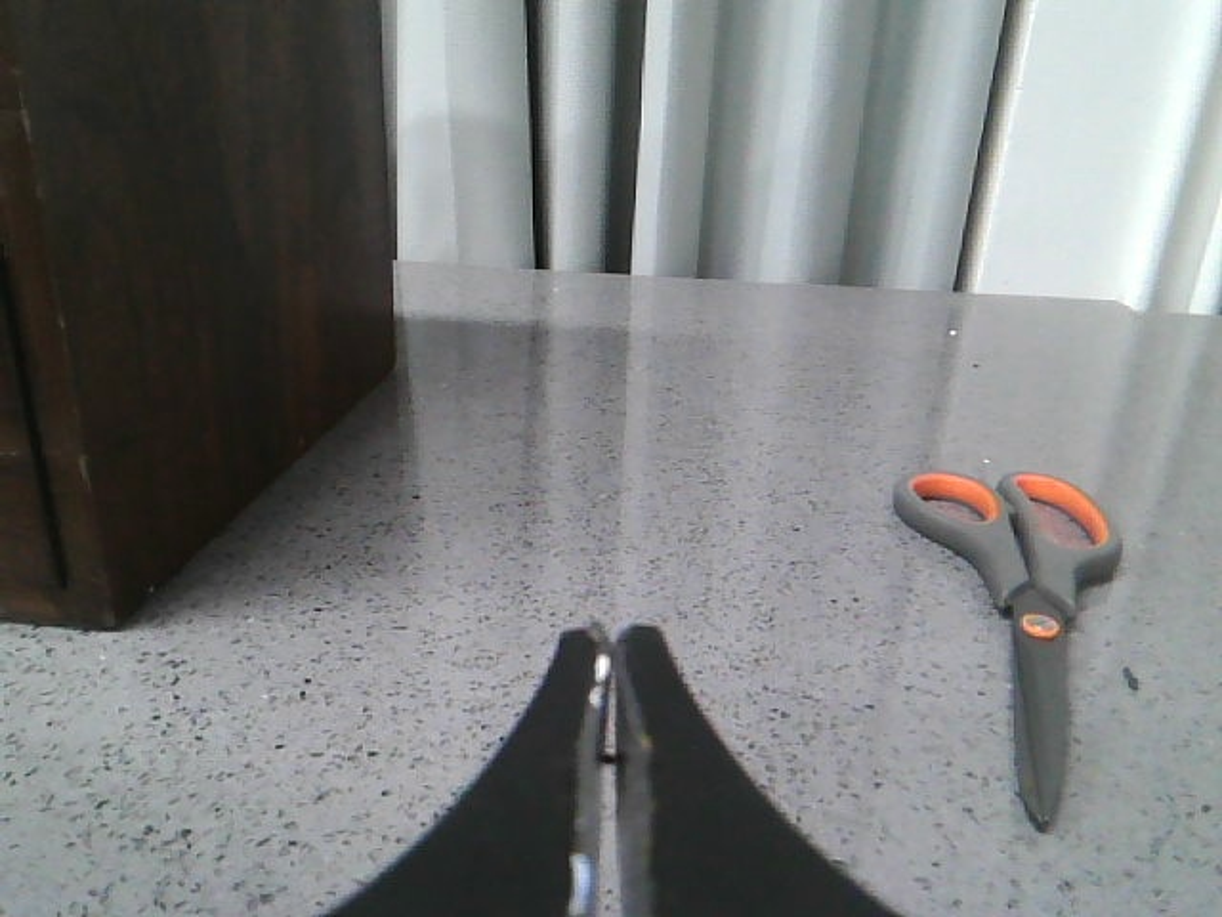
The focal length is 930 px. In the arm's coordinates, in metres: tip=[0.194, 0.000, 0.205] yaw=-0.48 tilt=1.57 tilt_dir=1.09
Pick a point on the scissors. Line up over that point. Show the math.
Scissors: pixel (1022, 583)
Spot straight below the gripper: below the image
Offset right in the image ≈ 0.129 m
Offset up in the image ≈ 0.166 m
Image right, in the arm's axes = (cos(yaw), sin(yaw)) = (cos(-0.48), sin(-0.48)) = (0.887, -0.462)
Image up, in the arm's axes = (-sin(yaw), cos(yaw)) = (0.462, 0.887)
Move = offset right × image right + offset up × image up = 0.129 × (0.887, -0.462) + 0.166 × (0.462, 0.887) = (0.191, 0.088) m
Goal = tip + move = (0.194, 0.000) + (0.191, 0.088) = (0.385, 0.088) m
Distance to move = √(0.191² + 0.088²) = 0.210 m
Lined up already (within 0.02 m)? 0.210 ≥ 0.02, so no
